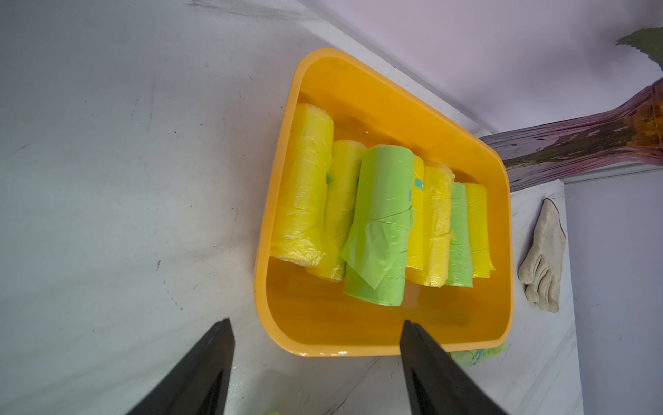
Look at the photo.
Query: Looking at the gripper, is the yellow roll at 298,231 off to its left or its right?
Result: left
Query: gripper to the green roll at 461,270: go left or go right?
Result: right
Query: How far must the jaws travel forward to reach the level of the green roll at 461,270 (cm)?
Result: 16.8 cm
